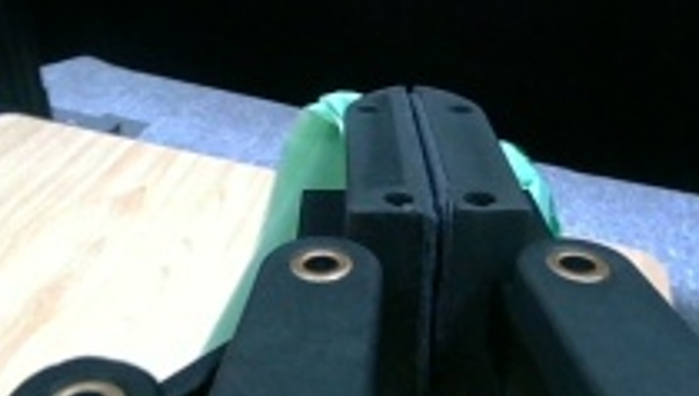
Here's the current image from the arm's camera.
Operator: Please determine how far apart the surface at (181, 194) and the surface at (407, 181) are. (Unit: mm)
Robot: approx. 510mm
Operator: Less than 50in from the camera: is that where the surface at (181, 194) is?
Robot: yes
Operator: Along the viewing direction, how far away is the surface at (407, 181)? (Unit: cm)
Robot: approx. 9.1cm
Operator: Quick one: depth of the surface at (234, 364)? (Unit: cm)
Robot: approx. 6.3cm
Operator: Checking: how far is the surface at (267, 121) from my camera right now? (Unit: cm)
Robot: approx. 173.1cm
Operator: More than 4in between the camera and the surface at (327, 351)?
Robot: no
